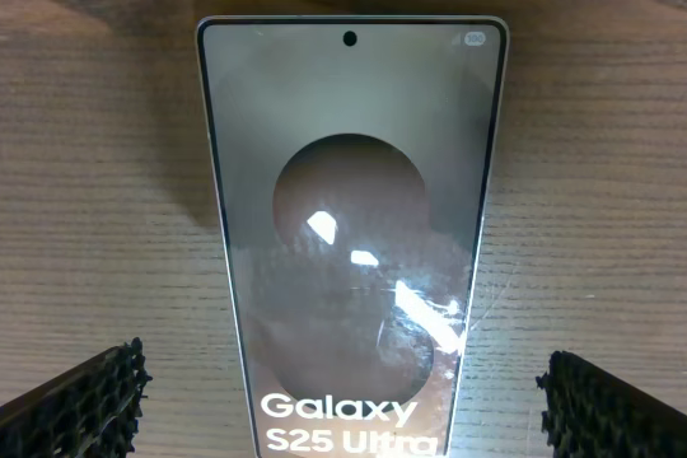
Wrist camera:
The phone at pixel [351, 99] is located 2.7 inches from the end effector's fingertips.
